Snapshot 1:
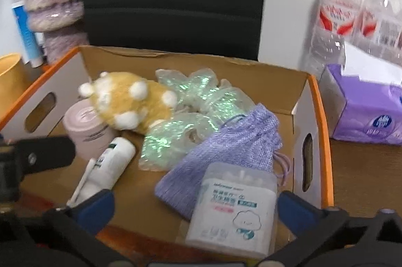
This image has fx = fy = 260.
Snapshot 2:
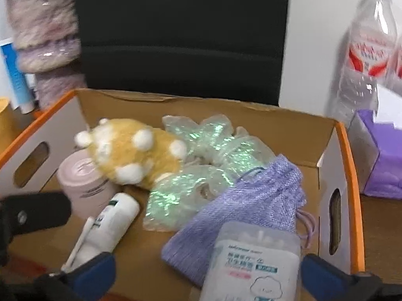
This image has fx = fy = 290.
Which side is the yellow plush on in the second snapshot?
left

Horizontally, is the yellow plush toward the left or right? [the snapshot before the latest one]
left

